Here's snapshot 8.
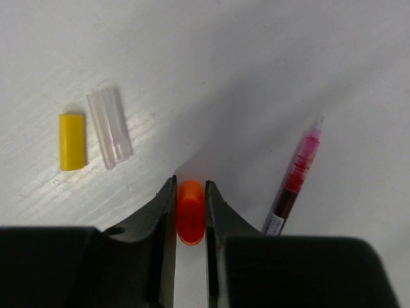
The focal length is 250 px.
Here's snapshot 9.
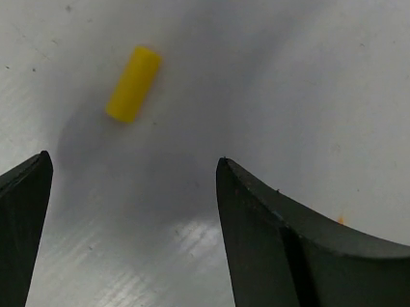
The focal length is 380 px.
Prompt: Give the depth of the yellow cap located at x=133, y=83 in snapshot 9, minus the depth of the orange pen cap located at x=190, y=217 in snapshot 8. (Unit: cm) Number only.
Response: 2.9

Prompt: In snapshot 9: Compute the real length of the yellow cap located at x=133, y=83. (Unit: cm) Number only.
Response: 3.3

